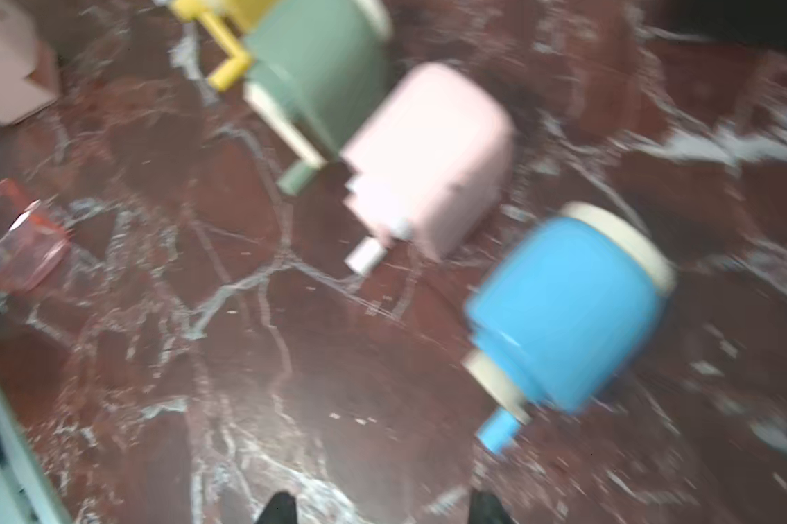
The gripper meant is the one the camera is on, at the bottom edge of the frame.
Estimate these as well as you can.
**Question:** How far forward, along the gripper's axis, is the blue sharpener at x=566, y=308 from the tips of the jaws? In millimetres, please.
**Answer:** About 83 millimetres, forward only.

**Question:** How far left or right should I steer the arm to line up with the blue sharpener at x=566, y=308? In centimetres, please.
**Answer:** Roughly 6.8 centimetres to the right.

